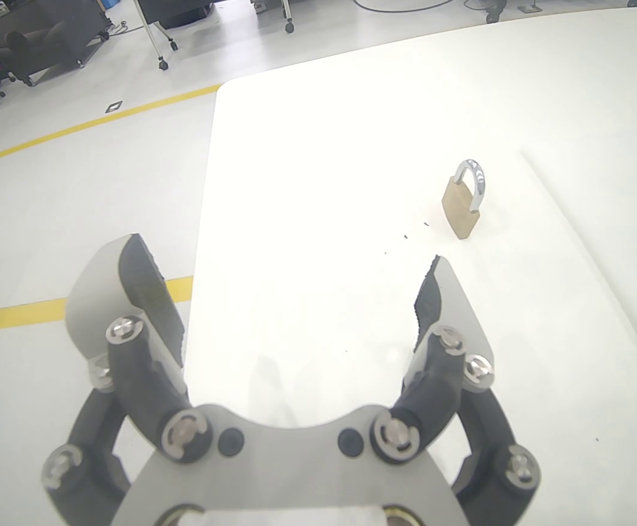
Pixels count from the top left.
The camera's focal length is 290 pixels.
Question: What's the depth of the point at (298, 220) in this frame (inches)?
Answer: Approx. 11.6 inches.

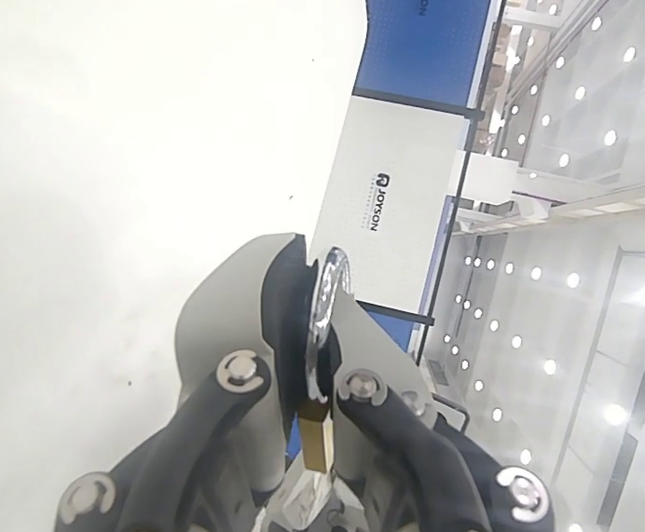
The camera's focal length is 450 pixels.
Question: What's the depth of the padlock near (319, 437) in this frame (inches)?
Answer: Approx. 4.5 inches.

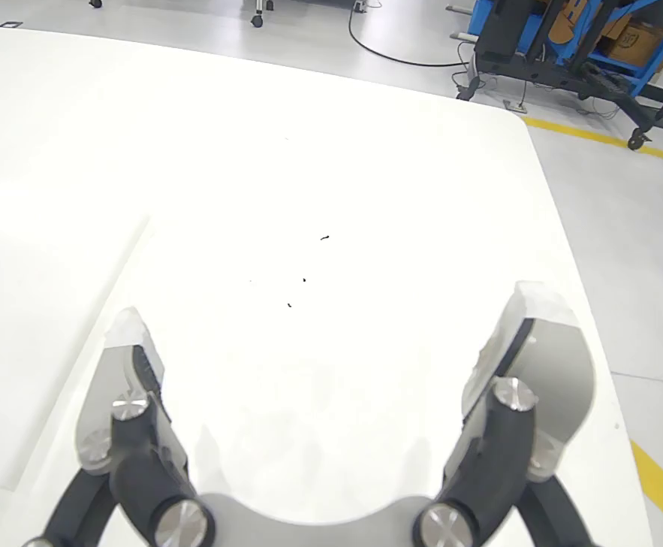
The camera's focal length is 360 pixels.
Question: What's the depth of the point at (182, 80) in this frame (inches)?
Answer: Approx. 15.7 inches.

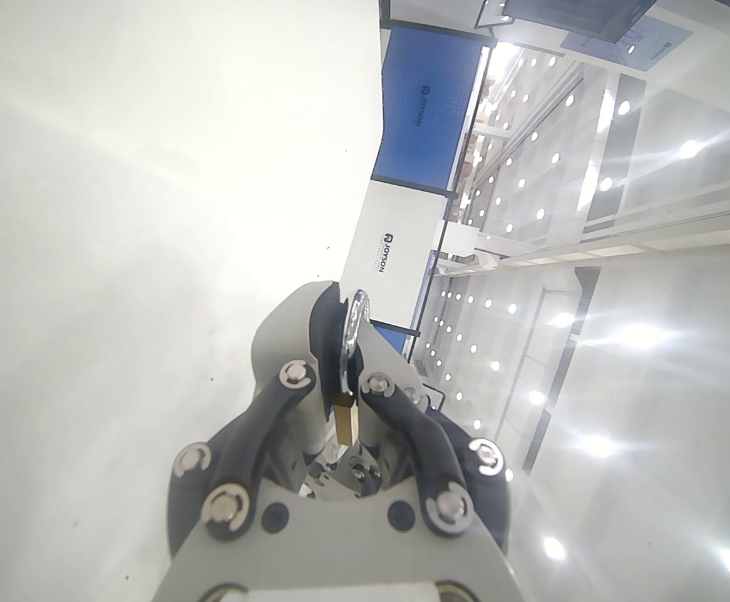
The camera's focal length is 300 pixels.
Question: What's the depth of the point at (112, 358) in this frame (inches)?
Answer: Approx. 4.2 inches.

